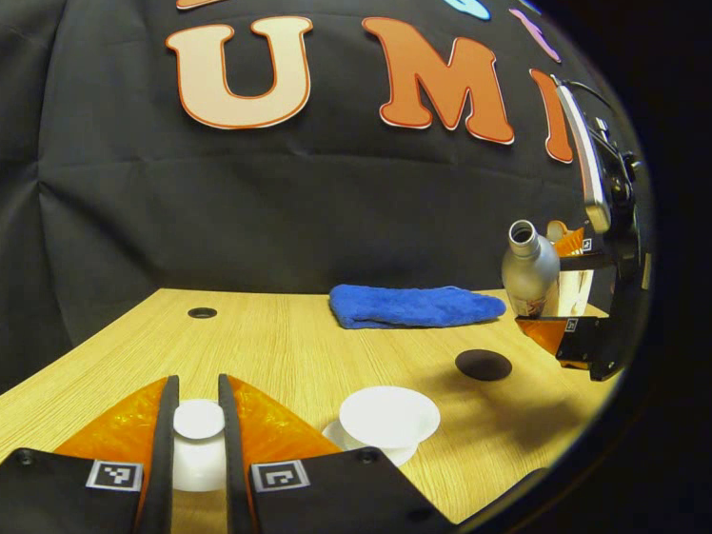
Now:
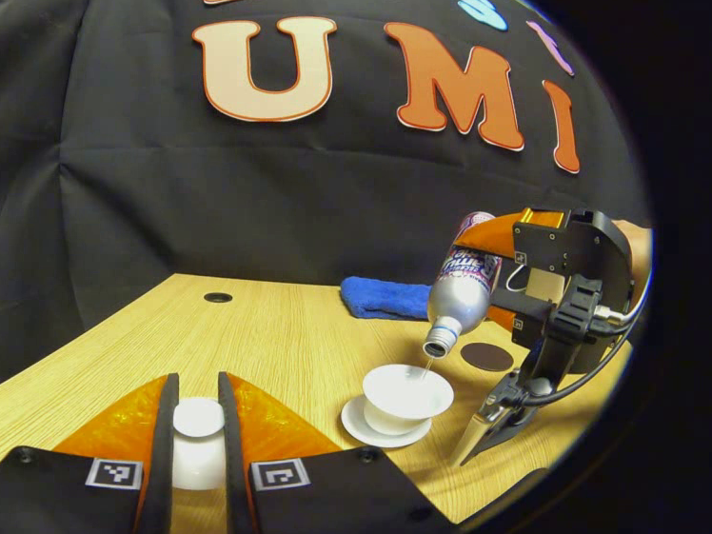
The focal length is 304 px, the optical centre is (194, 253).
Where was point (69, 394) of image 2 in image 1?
[46, 419]
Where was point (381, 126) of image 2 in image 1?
[363, 126]
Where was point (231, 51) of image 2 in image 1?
[206, 57]
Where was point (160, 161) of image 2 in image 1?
[138, 174]
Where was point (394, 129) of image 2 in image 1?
[378, 129]
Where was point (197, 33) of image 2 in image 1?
[171, 40]
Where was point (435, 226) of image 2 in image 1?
[426, 227]
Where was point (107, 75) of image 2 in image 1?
[82, 89]
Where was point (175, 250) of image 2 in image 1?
[158, 266]
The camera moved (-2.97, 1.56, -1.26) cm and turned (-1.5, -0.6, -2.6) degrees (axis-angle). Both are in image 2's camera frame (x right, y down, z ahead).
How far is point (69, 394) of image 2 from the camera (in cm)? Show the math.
Same point in image 1: (46, 419)
Lens distortion: too large to triangulate
Depth by eye: about 25.2 cm
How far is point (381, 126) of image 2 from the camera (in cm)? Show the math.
Same point in image 1: (363, 126)
Lens distortion: too large to triangulate
Depth by eye: about 48.6 cm
